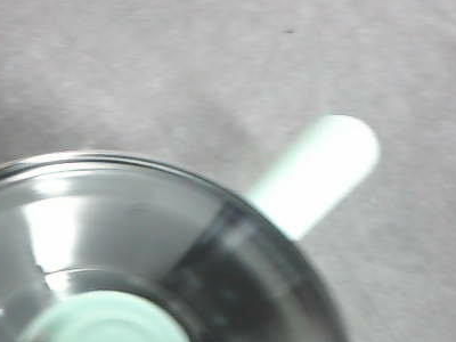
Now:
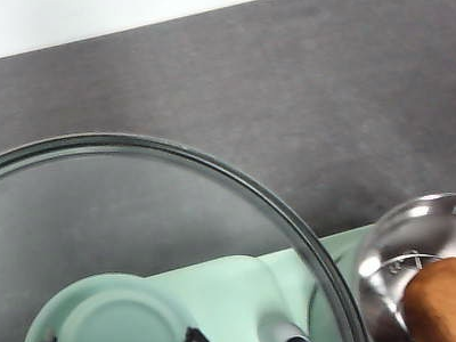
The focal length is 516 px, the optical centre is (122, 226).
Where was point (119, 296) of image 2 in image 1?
moved
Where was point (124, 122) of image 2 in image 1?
out of view
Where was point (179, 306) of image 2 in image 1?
moved
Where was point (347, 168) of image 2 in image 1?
out of view
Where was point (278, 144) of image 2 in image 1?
out of view
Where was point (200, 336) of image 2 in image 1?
on the gripper
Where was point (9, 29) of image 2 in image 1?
out of view
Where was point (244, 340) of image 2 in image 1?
out of view
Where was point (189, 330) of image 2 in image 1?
on the gripper
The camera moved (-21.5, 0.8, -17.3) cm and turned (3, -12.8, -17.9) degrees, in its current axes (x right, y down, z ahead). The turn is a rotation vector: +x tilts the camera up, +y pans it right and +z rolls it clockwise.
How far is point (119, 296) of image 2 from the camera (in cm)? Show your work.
Same point in image 1: it moved, so can't triangulate
Estimated depth ≈ 11.8 cm
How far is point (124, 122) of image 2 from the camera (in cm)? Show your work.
Same point in image 1: out of view, so can't triangulate
Estimated depth ≈ 54.9 cm
